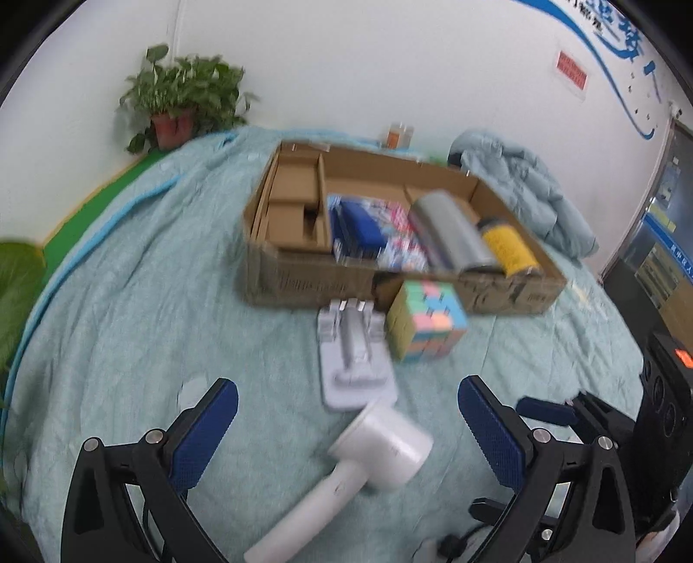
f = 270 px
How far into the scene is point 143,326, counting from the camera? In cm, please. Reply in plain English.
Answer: The range from the camera to point 143,326 is 22 cm.
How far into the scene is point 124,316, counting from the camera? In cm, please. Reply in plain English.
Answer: The range from the camera to point 124,316 is 22 cm.
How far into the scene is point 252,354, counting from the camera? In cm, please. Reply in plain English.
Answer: The range from the camera to point 252,354 is 24 cm.
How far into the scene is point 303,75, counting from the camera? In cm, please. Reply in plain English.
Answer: The range from the camera to point 303,75 is 66 cm.
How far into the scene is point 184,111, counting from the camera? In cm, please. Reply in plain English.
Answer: The range from the camera to point 184,111 is 52 cm.
